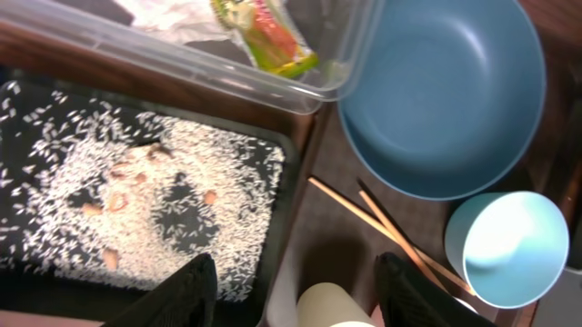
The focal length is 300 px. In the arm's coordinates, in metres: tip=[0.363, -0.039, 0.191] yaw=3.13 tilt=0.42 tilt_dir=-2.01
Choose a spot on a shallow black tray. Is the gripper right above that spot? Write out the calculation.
Shallow black tray: at (35, 294)
Spot straight below the gripper: (255, 182)
Offset right in the image ≈ -0.192 m
Offset up in the image ≈ -0.095 m
Image right, in the arm's axes = (cos(yaw), sin(yaw)) = (cos(3.13), sin(3.13)) = (-1.000, 0.012)
Image up, in the arm's axes = (-sin(yaw), cos(yaw)) = (-0.012, -1.000)
Move = offset right × image right + offset up × image up = -0.192 × (-1.000, 0.012) + (-0.095) × (-0.012, -1.000) = (0.193, 0.093) m
New position = tip + move = (0.363, -0.039) + (0.193, 0.093) = (0.556, 0.054) m
Distance to move = √(0.193² + 0.093²) = 0.214 m
Lined up (within 0.02 m)? 0.214 ≥ 0.02, so no
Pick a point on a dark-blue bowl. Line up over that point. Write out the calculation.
Dark-blue bowl: at (441, 109)
Spot straight below the gripper: (255, 182)
Offset right in the image ≈ 0.195 m
Offset up in the image ≈ 0.076 m
Image right, in the arm's axes = (cos(yaw), sin(yaw)) = (cos(3.13), sin(3.13)) = (-1.000, 0.012)
Image up, in the arm's axes = (-sin(yaw), cos(yaw)) = (-0.012, -1.000)
Move = offset right × image right + offset up × image up = 0.195 × (-1.000, 0.012) + 0.076 × (-0.012, -1.000) = (-0.196, -0.074) m
New position = tip + move = (0.363, -0.039) + (-0.196, -0.074) = (0.167, -0.113) m
Distance to move = √((-0.196)² + (-0.074)²) = 0.210 m
Lined up before moving (within 0.02 m)? 0.210 ≥ 0.02, so no
